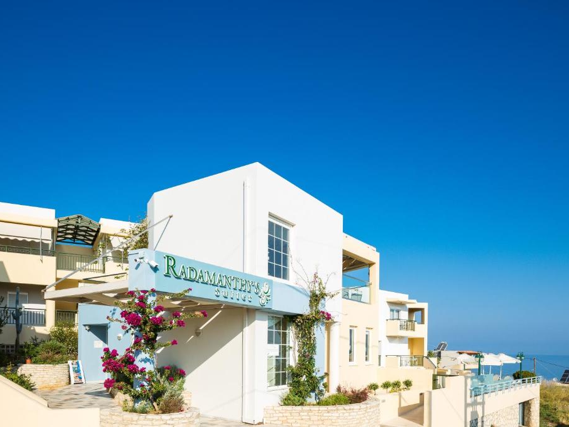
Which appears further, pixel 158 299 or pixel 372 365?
pixel 372 365

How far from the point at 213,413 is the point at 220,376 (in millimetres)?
1061

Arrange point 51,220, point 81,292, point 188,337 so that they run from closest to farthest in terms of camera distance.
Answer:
point 81,292 → point 188,337 → point 51,220

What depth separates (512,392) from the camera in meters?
30.0

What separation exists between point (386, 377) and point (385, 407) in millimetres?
5119

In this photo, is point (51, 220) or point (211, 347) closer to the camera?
point (211, 347)

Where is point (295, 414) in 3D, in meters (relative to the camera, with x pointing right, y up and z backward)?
(0.30, -5.67, -15.20)

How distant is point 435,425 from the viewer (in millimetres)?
20696

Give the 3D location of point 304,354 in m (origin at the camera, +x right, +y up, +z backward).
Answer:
(0.64, -4.49, -17.15)

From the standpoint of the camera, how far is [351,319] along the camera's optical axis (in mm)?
22614

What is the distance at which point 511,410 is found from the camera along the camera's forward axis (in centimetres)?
3047

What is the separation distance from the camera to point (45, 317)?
88.4 feet

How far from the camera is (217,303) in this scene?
14455 mm

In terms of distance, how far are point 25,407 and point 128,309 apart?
299 cm

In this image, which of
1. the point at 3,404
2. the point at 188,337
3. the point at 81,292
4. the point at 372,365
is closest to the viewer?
the point at 3,404

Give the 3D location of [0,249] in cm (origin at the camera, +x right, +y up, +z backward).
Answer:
(-1521, -194, -2856)

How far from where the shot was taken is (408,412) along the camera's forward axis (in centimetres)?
2407

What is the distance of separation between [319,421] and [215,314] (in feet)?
13.8

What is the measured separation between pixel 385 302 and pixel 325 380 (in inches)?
1005

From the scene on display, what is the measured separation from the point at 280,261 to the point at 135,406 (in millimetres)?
6683

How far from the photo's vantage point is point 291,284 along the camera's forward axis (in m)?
17.3

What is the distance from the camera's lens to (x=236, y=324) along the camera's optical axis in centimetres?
1510
